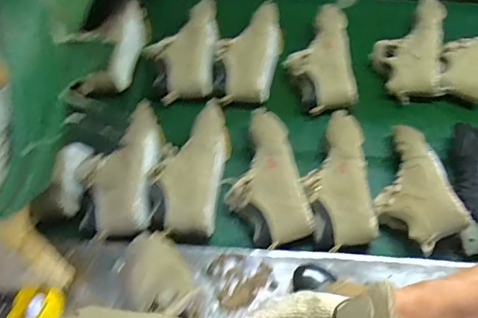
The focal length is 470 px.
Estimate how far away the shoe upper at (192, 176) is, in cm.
92.5
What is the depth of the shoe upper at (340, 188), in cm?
90.9
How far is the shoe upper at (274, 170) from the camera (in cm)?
92.0
